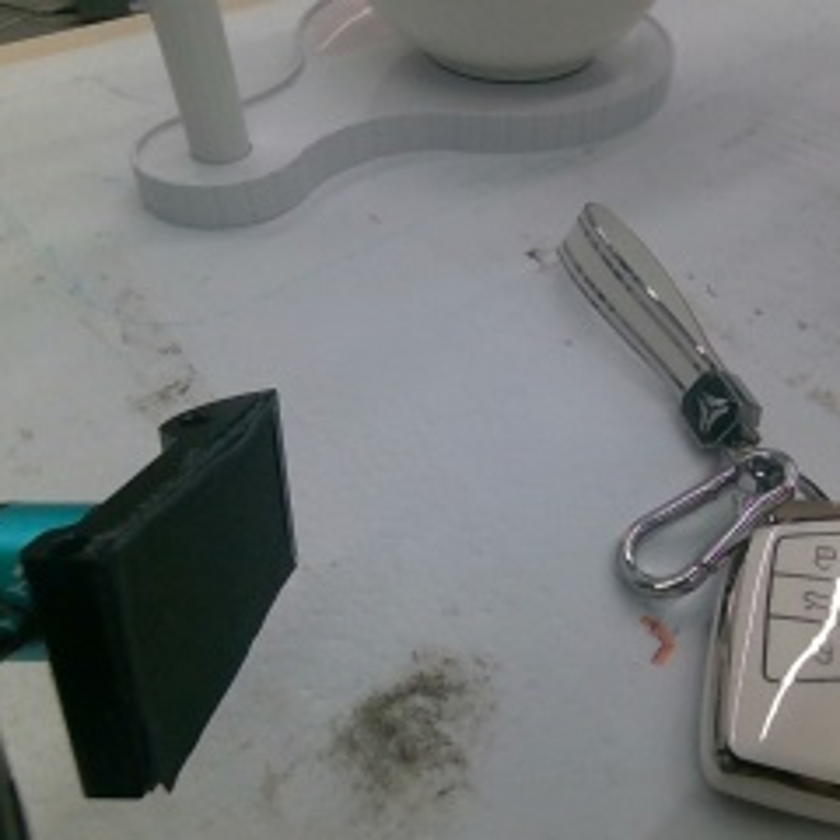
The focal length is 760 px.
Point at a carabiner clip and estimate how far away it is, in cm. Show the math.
Pixel: (764, 477)
Opposite edges: (632, 583), (782, 456)
Span in pixels = √((782 - 632)² + (583 - 456)²) = 197 px
Actual span ≈ 4.6 cm
Distance from the camera = focal length · actual span / span in pixels = 760 · 4.6 / 197 = 17.7 cm
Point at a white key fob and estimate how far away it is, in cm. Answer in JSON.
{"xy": [817, 715], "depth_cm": 13.7}
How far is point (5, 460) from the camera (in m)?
0.183
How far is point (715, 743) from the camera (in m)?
0.137
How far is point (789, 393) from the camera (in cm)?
21.7
